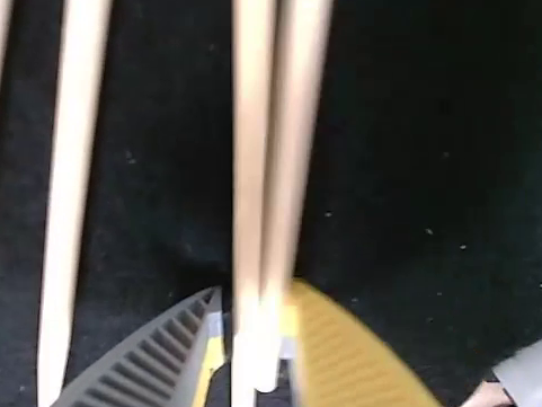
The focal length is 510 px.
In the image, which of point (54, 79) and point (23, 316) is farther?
point (23, 316)

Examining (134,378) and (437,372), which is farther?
(437,372)

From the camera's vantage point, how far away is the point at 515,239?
0.408 ft

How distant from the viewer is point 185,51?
0.274 ft

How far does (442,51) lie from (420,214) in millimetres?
36

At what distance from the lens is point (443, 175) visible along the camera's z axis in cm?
10.9

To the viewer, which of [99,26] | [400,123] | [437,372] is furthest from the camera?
[437,372]

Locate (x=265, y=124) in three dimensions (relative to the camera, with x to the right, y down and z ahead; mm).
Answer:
(-1, -14, 93)

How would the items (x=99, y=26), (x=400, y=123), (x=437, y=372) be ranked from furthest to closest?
(x=437, y=372), (x=400, y=123), (x=99, y=26)

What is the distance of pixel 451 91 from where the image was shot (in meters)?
0.099

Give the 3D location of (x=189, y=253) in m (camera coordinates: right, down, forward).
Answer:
(-0.017, 0.010, 0.105)

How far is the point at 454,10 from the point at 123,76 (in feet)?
0.188

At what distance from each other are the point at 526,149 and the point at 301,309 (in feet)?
0.190

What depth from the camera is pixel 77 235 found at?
0.316ft

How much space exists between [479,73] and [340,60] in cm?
2.8

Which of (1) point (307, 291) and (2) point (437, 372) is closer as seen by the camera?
(1) point (307, 291)

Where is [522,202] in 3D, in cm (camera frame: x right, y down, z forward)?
(5.7, 0.0, 11.8)

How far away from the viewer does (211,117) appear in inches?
3.57

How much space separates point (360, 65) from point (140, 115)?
1.55 inches

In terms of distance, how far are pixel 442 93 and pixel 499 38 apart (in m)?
0.013

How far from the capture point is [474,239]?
4.78 inches

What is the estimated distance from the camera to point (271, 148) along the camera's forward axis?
97 mm

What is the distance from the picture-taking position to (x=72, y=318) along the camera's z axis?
0.107 metres
